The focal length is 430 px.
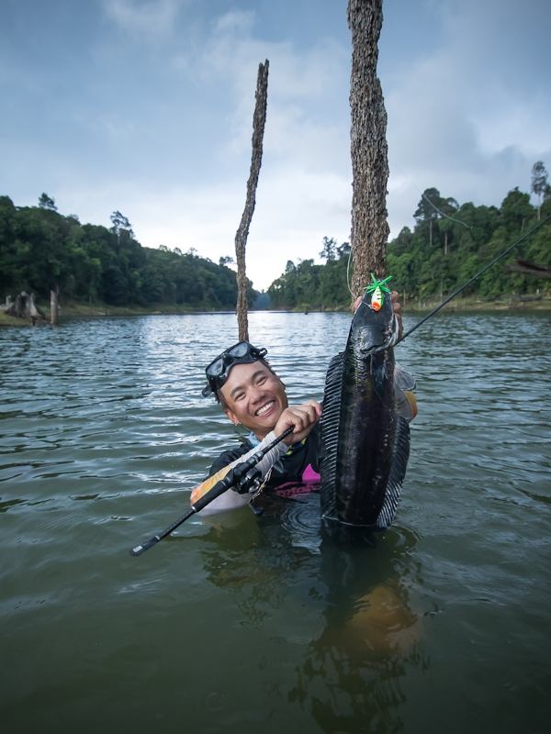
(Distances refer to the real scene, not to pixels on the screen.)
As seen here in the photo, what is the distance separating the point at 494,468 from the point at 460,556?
242 cm

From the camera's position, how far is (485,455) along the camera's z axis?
6.18 metres

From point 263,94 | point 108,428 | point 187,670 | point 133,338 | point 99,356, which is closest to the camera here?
point 187,670

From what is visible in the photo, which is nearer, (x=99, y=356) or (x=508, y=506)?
(x=508, y=506)

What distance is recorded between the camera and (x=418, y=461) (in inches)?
239

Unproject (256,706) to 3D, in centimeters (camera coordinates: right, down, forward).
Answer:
(-10, 180, 229)

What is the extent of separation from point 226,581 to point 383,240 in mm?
3885

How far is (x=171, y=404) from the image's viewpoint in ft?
33.0

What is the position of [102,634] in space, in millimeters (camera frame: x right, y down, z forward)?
(-1147, 1774, 2877)

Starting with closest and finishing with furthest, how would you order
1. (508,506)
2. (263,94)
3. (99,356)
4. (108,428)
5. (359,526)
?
(359,526) → (508,506) → (108,428) → (263,94) → (99,356)

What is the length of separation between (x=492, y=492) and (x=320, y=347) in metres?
20.0

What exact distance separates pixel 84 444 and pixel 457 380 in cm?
984

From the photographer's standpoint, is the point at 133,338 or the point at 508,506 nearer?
the point at 508,506

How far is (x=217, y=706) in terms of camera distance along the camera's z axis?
7.57 ft

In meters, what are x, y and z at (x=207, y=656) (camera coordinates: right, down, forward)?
(-0.42, 1.78, 2.66)

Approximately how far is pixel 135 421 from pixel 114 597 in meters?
5.47

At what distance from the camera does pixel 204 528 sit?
4.37 metres

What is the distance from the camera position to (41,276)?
245ft

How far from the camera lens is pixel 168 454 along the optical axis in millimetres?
6652

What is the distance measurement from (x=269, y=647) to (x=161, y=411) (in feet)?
23.4

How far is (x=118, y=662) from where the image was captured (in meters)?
2.63

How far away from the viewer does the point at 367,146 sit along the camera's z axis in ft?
16.7

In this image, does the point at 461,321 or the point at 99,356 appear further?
the point at 461,321
